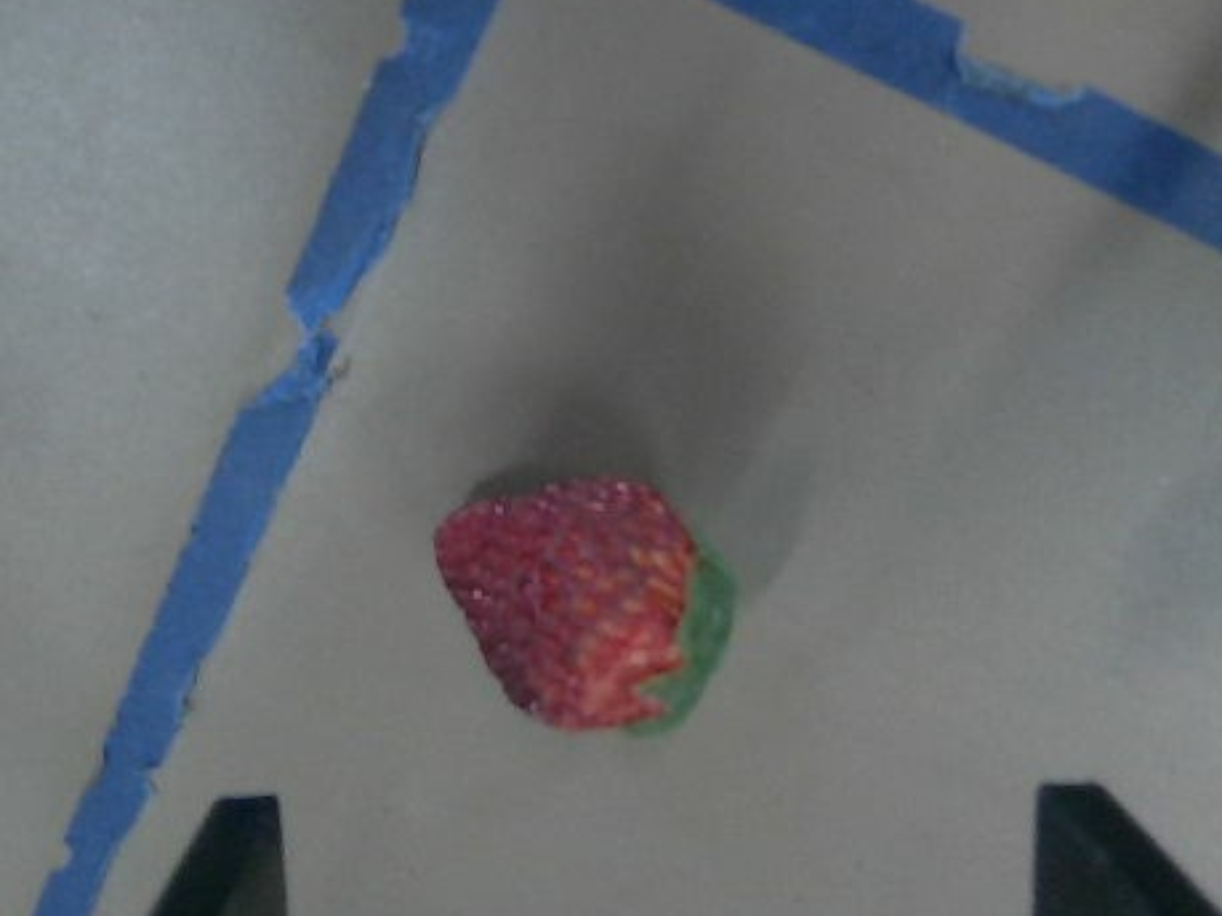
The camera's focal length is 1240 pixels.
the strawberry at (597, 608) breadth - 3.0cm
